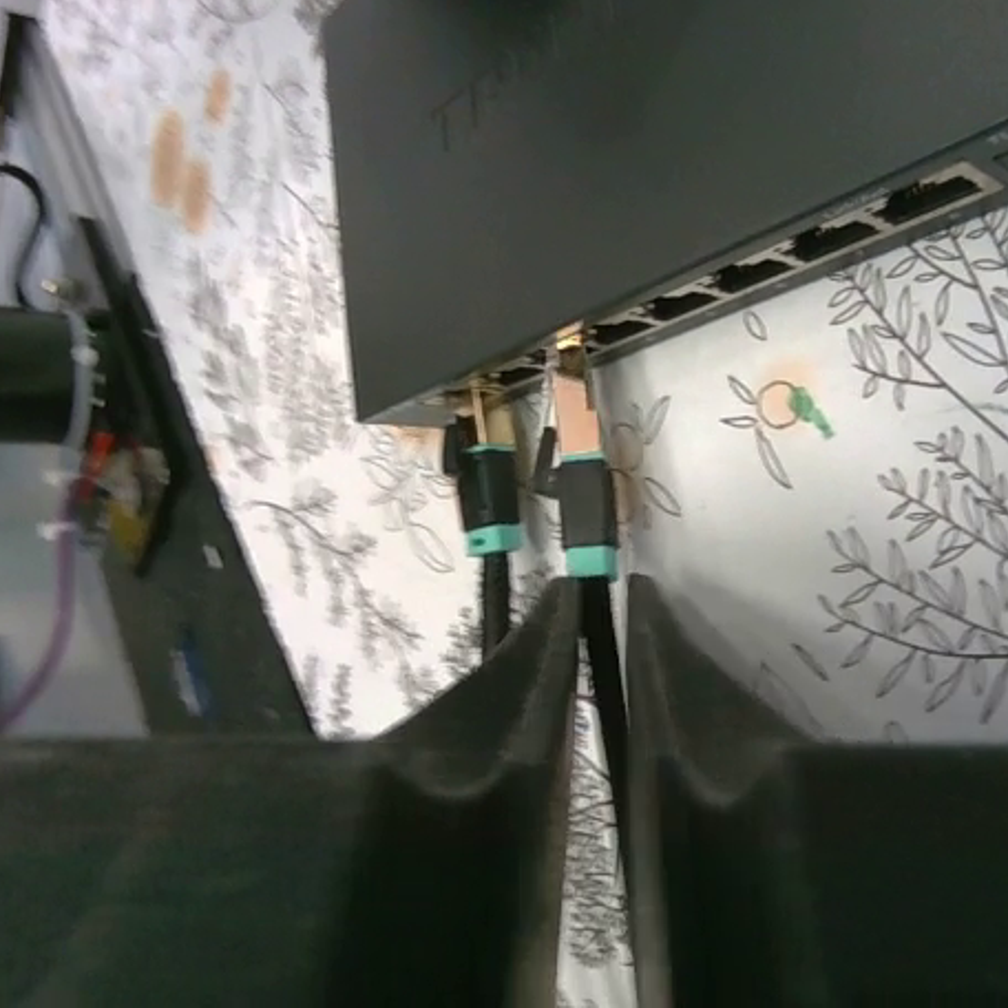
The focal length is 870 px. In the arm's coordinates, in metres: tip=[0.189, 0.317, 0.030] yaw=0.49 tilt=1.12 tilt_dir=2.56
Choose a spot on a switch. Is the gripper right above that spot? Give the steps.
Switch: pixel (721, 127)
Spot straight below the gripper: (602, 598)
Offset right in the image ≈ 0.033 m
Offset up in the image ≈ 0.068 m
Image right, in the arm's axes = (cos(yaw), sin(yaw)) = (cos(0.49), sin(0.49)) = (0.882, 0.471)
Image up, in the arm's axes = (-sin(yaw), cos(yaw)) = (-0.471, 0.882)
Move = offset right * image right + offset up * image up = 0.033 * (0.882, 0.471) + 0.068 * (-0.471, 0.882) = (-0.003, 0.076) m
Target = tip + move = (0.189, 0.317) + (-0.003, 0.076) = (0.186, 0.393) m
Length of the move = sqrt((-0.003)^2 + 0.076^2) = 0.076 m
Lined up (within 0.02 m)? 0.076 >= 0.02, so no
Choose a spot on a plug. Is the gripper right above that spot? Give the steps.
Plug: pixel (584, 502)
Spot straight below the gripper: (602, 598)
Offset right in the image ≈ -0.003 m
Offset up in the image ≈ 0.016 m
Image right, in the arm's axes = (cos(yaw), sin(yaw)) = (cos(0.49), sin(0.49)) = (0.882, 0.471)
Image up, in the arm's axes = (-sin(yaw), cos(yaw)) = (-0.471, 0.882)
Move = offset right * image right + offset up * image up = -0.003 * (0.882, 0.471) + 0.016 * (-0.471, 0.882) = (-0.010, 0.013) m
Target = tip + move = (0.189, 0.317) + (-0.010, 0.013) = (0.179, 0.330) m
Length of the move = sqrt((-0.010)^2 + 0.013^2) = 0.016 m
Lined up (within 0.02 m)? 0.016 < 0.02, so yes
